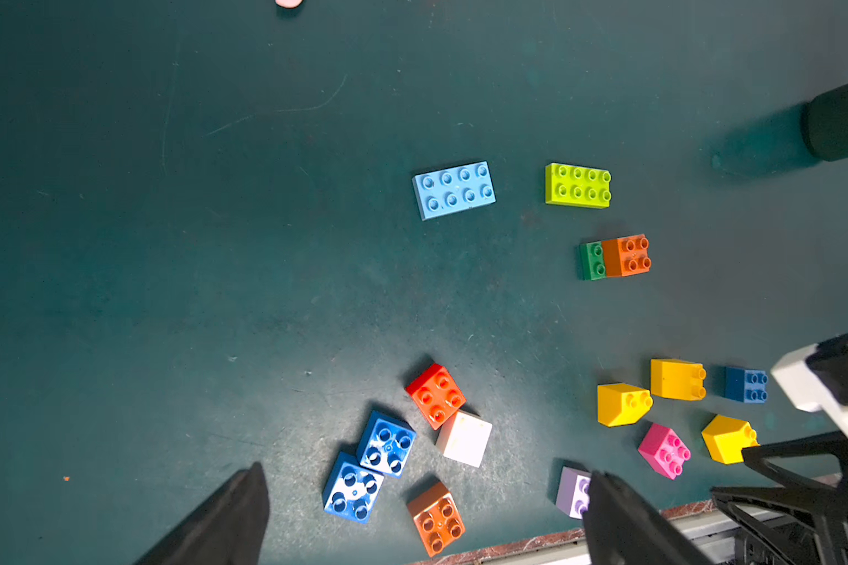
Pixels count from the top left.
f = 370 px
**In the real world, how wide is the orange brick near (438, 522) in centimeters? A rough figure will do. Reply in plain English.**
From the image, the width of the orange brick near (438, 522) is estimated at 3 cm.

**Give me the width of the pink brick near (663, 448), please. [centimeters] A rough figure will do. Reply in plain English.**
A gripper closing on the pink brick near (663, 448) needs an opening of about 4 cm.

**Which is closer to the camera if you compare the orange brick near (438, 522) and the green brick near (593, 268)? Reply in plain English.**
Comparing how far the orange brick near (438, 522) and the green brick near (593, 268) are from the camera, the nearer is the orange brick.

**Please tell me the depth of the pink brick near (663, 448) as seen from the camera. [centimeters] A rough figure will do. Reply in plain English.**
The camera is separated from the pink brick near (663, 448) by 34 cm.

